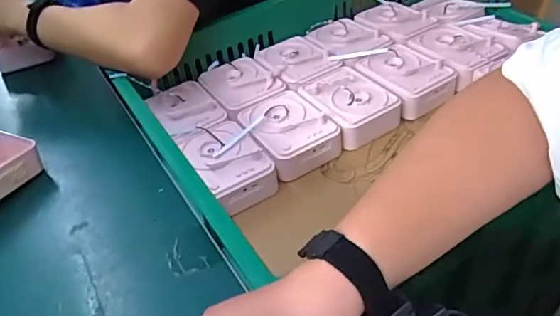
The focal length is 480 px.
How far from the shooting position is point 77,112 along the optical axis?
719 mm

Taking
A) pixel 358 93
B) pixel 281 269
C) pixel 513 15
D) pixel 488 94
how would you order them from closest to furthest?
1. pixel 488 94
2. pixel 281 269
3. pixel 358 93
4. pixel 513 15

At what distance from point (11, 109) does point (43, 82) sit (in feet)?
0.319

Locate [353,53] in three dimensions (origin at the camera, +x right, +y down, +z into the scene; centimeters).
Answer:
(11.3, -15.9, 73.1)

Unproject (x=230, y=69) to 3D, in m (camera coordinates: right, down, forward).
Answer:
(-0.077, -0.137, 0.740)

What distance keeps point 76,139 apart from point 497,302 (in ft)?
2.196

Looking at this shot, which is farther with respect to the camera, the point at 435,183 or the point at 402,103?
the point at 402,103

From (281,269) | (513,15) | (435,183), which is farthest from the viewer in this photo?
(513,15)

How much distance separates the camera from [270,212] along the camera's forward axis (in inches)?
21.94

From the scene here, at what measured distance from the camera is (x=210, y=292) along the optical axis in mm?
464

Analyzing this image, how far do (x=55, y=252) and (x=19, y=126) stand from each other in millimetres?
255

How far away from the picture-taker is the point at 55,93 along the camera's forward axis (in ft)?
2.543

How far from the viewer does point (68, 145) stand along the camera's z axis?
664mm

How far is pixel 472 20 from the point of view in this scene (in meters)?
0.799

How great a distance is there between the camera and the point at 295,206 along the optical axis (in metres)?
0.567

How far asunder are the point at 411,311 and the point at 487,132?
0.529ft

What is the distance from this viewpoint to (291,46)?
2.539 feet

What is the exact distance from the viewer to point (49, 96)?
0.762 m

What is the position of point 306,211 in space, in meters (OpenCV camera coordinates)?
(0.031, 0.062, 0.555)

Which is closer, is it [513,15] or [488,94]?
[488,94]

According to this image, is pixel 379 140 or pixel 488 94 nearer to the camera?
pixel 488 94

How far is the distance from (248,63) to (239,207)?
27.7 centimetres

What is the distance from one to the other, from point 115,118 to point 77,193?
0.464ft
